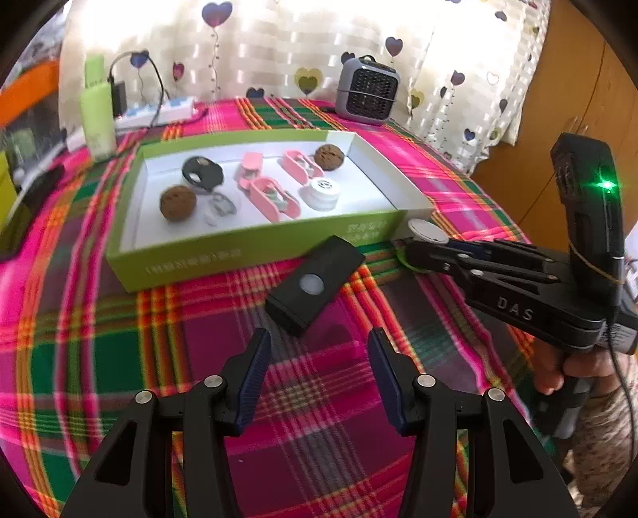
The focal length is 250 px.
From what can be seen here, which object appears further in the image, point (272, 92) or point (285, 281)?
point (272, 92)

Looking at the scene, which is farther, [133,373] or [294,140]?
[294,140]

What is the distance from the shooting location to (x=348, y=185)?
24.1cm

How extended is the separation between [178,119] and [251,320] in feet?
1.229

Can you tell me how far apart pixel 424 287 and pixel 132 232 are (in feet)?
0.751

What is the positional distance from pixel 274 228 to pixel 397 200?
0.474ft

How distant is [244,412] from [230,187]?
18.9 centimetres

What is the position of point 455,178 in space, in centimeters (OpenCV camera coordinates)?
(23.2, -15.7, 34.8)

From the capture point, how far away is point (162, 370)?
0.105 metres

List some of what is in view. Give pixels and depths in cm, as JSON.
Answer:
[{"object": "round white button", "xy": [315, 284], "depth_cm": 13.5}]

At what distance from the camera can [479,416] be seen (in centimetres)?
5.8

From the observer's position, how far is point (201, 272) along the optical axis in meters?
0.140

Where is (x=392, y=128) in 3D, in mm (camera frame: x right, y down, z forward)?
(157, -304, 445)

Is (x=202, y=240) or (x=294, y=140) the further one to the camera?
(x=294, y=140)

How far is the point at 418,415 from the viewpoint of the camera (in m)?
0.063

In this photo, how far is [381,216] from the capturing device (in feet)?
0.546

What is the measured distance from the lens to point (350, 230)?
16.6cm

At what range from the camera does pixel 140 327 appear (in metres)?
0.115
